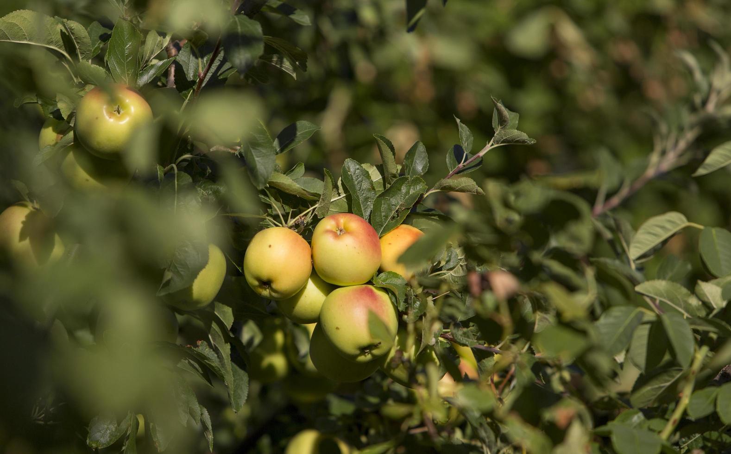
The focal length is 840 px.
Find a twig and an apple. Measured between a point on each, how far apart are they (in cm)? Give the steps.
Twig: at (685, 393), depth ≈ 73.9 cm
Apple: at (110, 119), depth ≈ 73.7 cm
Difference in the image plane ≈ 55.7 cm
Depth difference = 73.9 - 73.7 = 0.2 cm
Straight-line distance = √(difference in the image plane² + depth difference²) = √(55.7² + 0.2²) = 55.7 cm
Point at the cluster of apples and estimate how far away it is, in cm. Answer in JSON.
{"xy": [334, 289], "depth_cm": 83.8}
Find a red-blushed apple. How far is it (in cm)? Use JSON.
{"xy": [360, 322], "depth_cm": 75.3}
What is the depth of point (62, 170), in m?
0.789
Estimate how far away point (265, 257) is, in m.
0.753
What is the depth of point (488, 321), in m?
0.717
